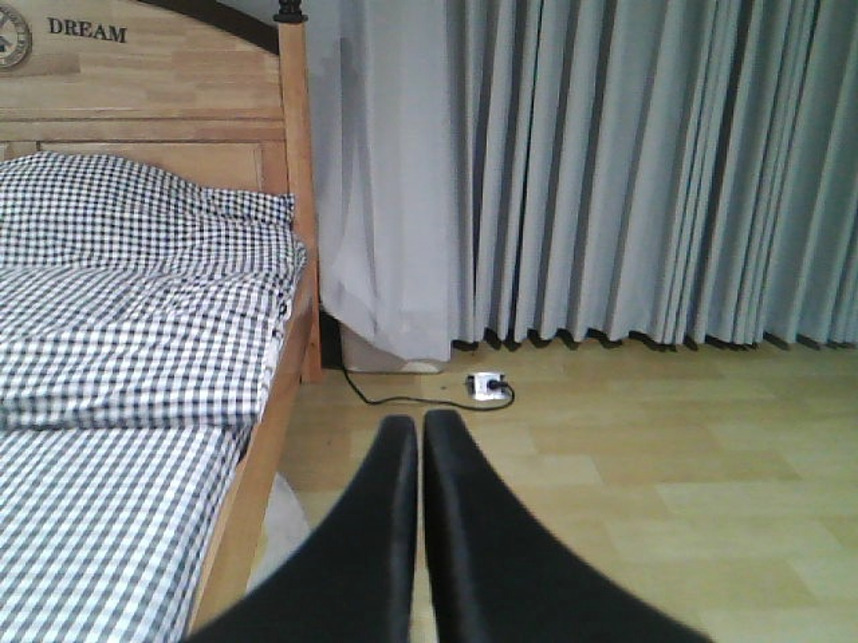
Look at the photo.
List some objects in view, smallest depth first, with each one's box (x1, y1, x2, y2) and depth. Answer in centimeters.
checkered blanket: [0, 429, 239, 643]; 75.7 cm
checkered blanket: [0, 153, 306, 431]; 117.7 cm
wooden bed: [0, 0, 320, 628]; 171.2 cm
white sheer curtain: [303, 0, 461, 362]; 187.3 cm
white power strip: [465, 371, 511, 402]; 199.2 cm
gray curtain: [304, 0, 858, 359]; 209.4 cm

